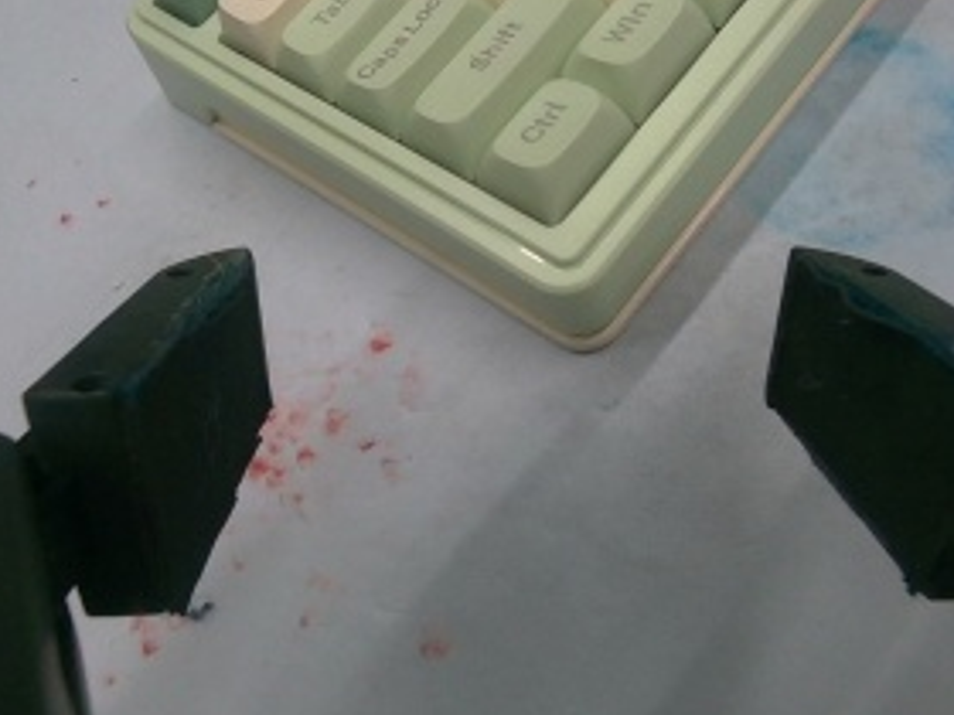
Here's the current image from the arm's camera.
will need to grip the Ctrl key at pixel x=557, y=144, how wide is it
Approximately 2.2 cm.
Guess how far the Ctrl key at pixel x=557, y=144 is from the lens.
I'd say 11.8 cm.
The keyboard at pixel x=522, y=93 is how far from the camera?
About 12.8 cm from the camera.
